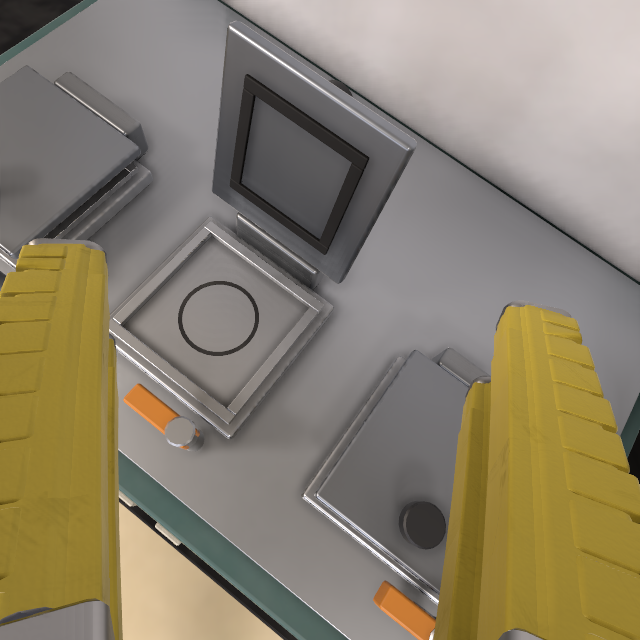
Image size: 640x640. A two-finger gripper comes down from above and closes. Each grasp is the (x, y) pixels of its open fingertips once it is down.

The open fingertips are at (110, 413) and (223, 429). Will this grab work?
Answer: Yes

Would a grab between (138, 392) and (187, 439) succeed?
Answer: No

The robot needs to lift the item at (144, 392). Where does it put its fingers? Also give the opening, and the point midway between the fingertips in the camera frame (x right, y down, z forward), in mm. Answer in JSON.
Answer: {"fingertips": [[146, 444], [191, 398]], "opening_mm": 39, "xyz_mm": [-99, 66, 303]}

